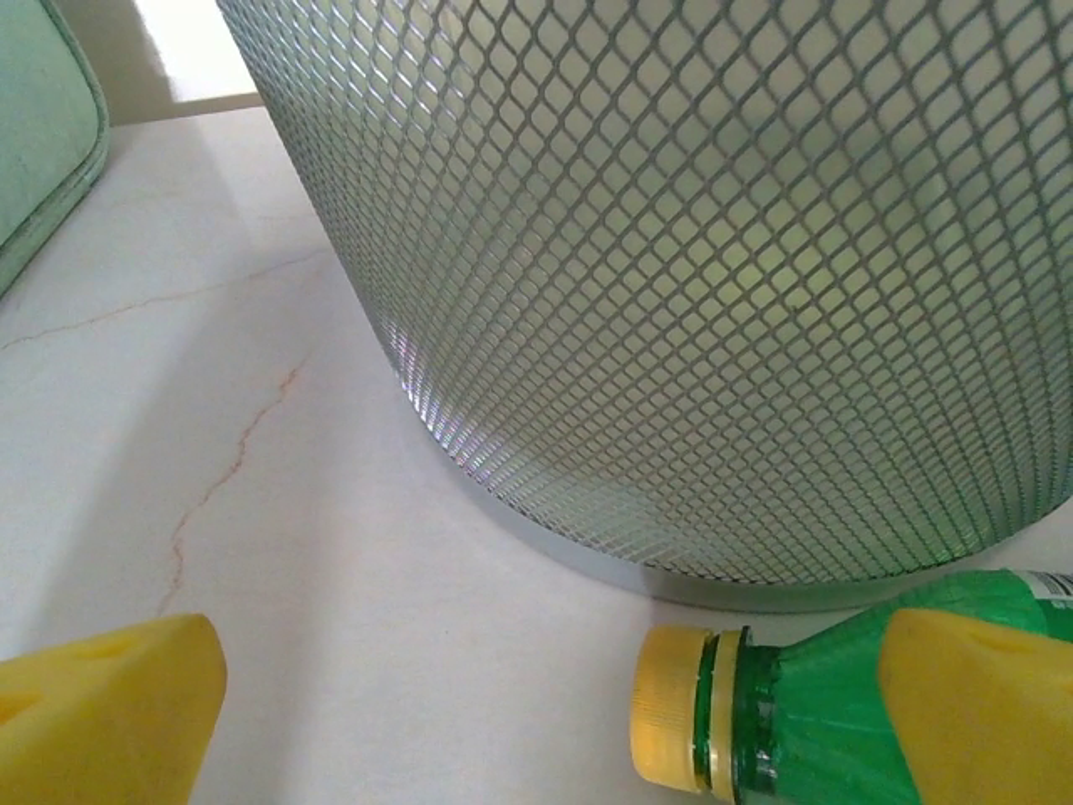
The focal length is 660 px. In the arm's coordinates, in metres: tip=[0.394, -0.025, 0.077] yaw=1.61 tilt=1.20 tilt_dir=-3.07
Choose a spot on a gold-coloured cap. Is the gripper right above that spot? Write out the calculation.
Gold-coloured cap: at (668, 661)
Where the gripper would land: (571, 765)
Gap right in the image ~ 0.020 m
Gap up in the image ~ 0.010 m
Image right, in the arm's axes = (cos(yaw), sin(yaw)) = (cos(1.61), sin(1.61)) = (-0.039, 0.999)
Image up, in the arm's axes = (-sin(yaw), cos(yaw)) = (-0.999, -0.039)
Move = gap right * image right + gap up * image up = 0.020 * (-0.039, 0.999) + 0.010 * (-0.999, -0.039) = (-0.011, 0.020) m
New position = tip + move = (0.394, -0.025) + (-0.011, 0.020) = (0.383, -0.005) m
Length of the move = sqrt((-0.011)**2 + 0.020**2) = 0.023 m
Lined up (within 0.02 m)? 0.023 >= 0.02, so no
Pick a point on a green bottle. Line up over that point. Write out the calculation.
Green bottle: at (743, 721)
Where the gripper would land: (571, 765)
Gap right in the image ~ 0.032 m
Gap up in the image ~ 0.000 m
Image right, in the arm's axes = (cos(yaw), sin(yaw)) = (cos(1.61), sin(1.61)) = (-0.039, 0.999)
Image up, in the arm's axes = (-sin(yaw), cos(yaw)) = (-0.999, -0.039)
Move = gap right * image right + gap up * image up = 0.032 * (-0.039, 0.999) + 0.000 * (-0.999, -0.039) = (-0.001, 0.032) m
New position = tip + move = (0.394, -0.025) + (-0.001, 0.032) = (0.393, 0.007) m
Length of the move = sqrt((-0.001)**2 + 0.032**2) = 0.032 m
Lined up before the move (within 0.02 m)? 0.032 >= 0.02, so no
